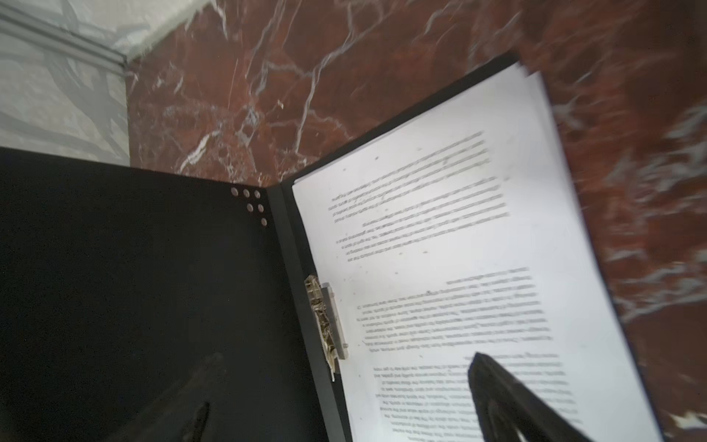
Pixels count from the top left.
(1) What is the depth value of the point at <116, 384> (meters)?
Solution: Around 0.146 meters
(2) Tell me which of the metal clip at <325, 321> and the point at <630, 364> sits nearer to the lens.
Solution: The point at <630, 364>
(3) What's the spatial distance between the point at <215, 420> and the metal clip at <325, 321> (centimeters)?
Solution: Around 18.3 centimeters
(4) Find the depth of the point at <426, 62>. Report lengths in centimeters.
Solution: Around 20.5 centimeters
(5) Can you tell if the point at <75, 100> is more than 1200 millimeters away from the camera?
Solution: Nope
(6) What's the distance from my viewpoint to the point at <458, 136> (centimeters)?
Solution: Around 19.5 centimeters
